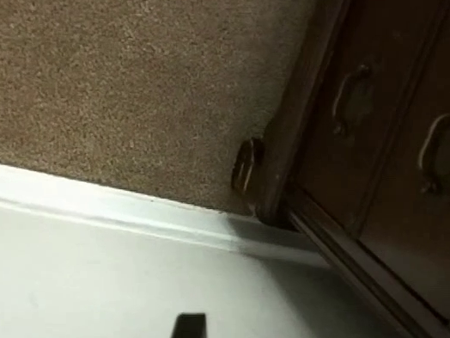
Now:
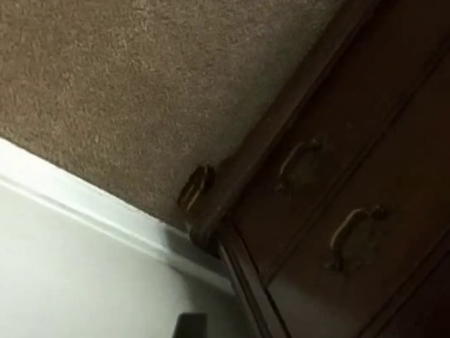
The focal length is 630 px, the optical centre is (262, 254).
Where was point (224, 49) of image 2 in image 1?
[235, 7]
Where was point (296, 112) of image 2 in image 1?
[332, 46]
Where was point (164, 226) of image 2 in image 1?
[226, 215]
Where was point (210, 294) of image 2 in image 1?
[300, 273]
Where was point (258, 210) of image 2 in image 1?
[321, 163]
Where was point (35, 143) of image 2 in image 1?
[72, 166]
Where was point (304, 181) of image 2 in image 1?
[364, 113]
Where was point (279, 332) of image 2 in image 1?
[388, 282]
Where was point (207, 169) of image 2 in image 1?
[253, 142]
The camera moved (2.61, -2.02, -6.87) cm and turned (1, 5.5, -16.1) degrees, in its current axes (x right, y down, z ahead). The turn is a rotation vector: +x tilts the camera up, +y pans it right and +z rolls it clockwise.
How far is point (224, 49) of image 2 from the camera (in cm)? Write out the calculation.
Same point in image 1: (235, 7)
Lens distortion: small
Corrected for the turn = (235, 7) rotated by (-1, -5.5, 16.1) degrees = (243, 12)
Shift in y = 12 - 49 = -37 px
Pixels from centre = 12 - 254 = -242 px
Depth = (focal length * move down - pixels from centre * move ahead) / shift = (630 * (-2.02) - (-242) * (-6.87)) / (-37) = (-1272.6 - 1662.54) / (-37) = -2935.14 / (-37) = 79.3 cm
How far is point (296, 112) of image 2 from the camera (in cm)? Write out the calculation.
Same point in image 1: (332, 46)
Lens distortion: small
Corrected for the turn = (332, 46) rotated by (-1, -5.5, 16.1) degrees = (324, 79)
Shift in y = 79 - 112 = -33 px
Pixels from centre = 79 - 254 = -175 px
Depth = (focal length * move down - pixels from centre * move ahead) / shift = (630 * (-2.02) - (-175) * (-6.87)) / (-33) = (-1272.6 - 1202.25) / (-33) = -2474.85 / (-33) = 75.0 cm
